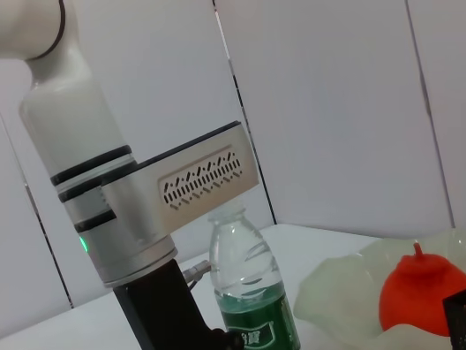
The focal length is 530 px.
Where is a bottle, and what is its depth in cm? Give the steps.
Location: (254, 310)
Edge pixels: (219, 310), (284, 289)
Span in the image = sqrt((284 - 219)**2 + (310 - 289)**2) = 68 px
Physical span ~ 5.8 cm
Depth = focal length * physical span / span in the image = 530 * 5.8 / 68 = 45.2 cm
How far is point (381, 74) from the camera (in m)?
0.674
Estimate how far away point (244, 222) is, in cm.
44.7
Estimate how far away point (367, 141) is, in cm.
73.6
